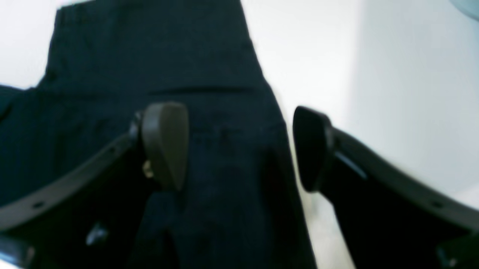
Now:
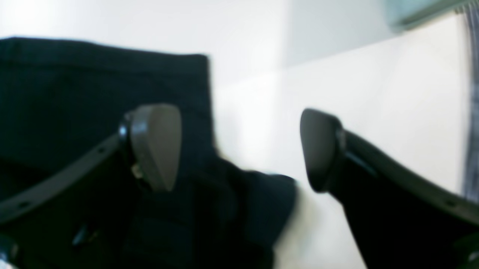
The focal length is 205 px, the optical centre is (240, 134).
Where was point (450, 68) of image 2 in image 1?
out of view
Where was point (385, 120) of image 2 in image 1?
out of view
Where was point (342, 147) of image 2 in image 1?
on the gripper
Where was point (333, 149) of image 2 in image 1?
on the gripper
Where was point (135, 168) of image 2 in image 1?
on the gripper
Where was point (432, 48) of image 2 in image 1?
out of view
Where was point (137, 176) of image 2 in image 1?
on the gripper
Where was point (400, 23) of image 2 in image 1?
out of view
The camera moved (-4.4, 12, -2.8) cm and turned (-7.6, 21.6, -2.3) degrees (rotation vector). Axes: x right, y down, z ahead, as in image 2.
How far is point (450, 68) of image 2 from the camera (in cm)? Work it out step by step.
Match in image 1: out of view, so can't triangulate
Estimated depth ≈ 25.1 cm
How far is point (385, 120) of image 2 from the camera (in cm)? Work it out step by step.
Match in image 1: out of view, so can't triangulate
Estimated depth ≈ 22.8 cm
